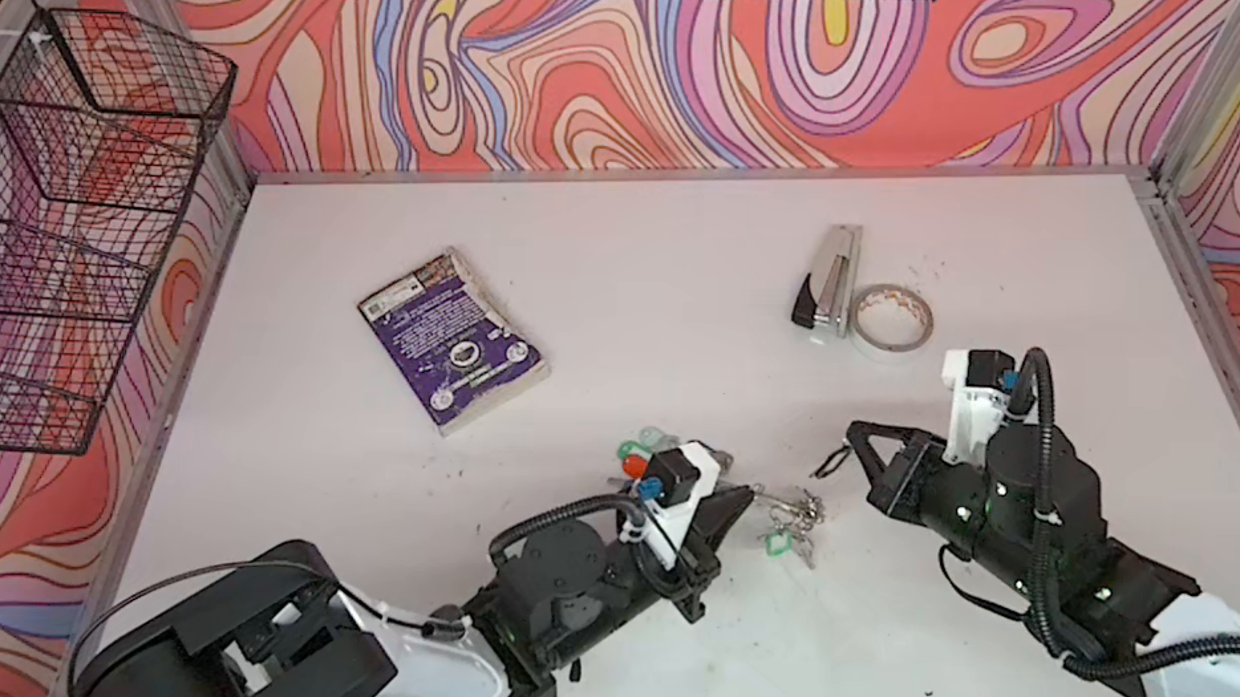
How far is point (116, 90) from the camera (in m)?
1.006
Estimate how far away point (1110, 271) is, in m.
1.157
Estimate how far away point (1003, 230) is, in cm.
118.7
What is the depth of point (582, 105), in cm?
120.6
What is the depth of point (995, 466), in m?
0.635
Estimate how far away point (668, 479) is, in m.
0.681
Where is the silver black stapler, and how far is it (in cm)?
(823, 303), 108.3 cm
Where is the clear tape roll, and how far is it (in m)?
(892, 321), 1.092 m
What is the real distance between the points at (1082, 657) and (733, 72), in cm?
77.3
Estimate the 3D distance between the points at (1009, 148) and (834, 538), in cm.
60.9
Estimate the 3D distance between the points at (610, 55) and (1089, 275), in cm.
62.6
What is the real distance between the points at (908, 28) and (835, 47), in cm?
8.6
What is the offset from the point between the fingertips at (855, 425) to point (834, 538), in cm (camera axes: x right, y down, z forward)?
-0.1, 12.4, 10.2
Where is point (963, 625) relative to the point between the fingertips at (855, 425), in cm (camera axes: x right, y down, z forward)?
10.7, 18.9, 5.1
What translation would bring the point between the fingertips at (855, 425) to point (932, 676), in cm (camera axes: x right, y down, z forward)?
7.1, 22.2, 2.1
